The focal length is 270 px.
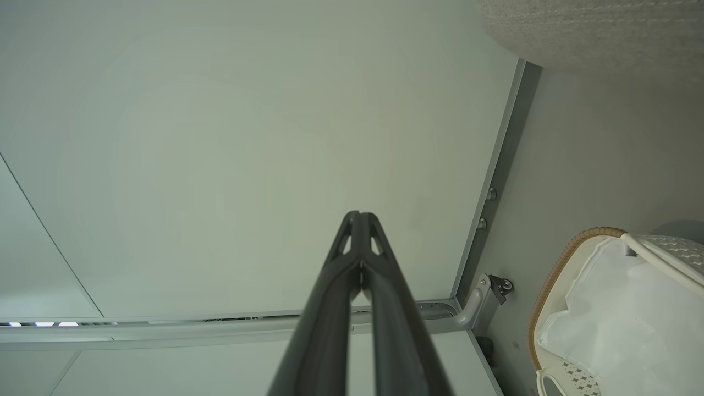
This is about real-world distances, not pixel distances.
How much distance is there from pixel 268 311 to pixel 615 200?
92.5 cm

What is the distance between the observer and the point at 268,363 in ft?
2.31

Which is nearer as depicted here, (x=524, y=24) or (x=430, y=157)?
(x=524, y=24)

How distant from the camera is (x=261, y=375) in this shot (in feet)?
2.23

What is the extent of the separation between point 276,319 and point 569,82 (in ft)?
3.16

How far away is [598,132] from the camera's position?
475 mm

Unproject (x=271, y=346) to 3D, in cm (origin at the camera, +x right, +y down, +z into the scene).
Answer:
(-22.4, 41.7, 74.1)

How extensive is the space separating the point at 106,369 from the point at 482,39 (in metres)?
1.21

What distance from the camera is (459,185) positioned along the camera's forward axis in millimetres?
708

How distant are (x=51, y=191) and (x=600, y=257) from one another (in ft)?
3.58

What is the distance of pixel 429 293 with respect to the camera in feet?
2.99

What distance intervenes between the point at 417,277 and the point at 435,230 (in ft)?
0.62

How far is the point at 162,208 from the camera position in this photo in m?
0.66

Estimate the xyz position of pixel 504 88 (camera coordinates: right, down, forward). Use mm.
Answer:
(337, -241, 591)

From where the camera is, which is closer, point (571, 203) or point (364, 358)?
point (571, 203)

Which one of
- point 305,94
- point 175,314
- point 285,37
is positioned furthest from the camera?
point 175,314

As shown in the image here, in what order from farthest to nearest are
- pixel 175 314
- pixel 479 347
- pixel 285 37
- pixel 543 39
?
pixel 175 314 > pixel 479 347 > pixel 285 37 > pixel 543 39

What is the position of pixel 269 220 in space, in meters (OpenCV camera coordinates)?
(-0.219, 0.063, 0.712)

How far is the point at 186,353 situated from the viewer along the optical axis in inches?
28.33

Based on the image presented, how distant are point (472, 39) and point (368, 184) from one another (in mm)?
383

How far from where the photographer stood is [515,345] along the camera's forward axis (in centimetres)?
70.8

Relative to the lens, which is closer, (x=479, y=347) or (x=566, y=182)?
(x=566, y=182)

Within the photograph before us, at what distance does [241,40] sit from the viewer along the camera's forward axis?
20.19 inches
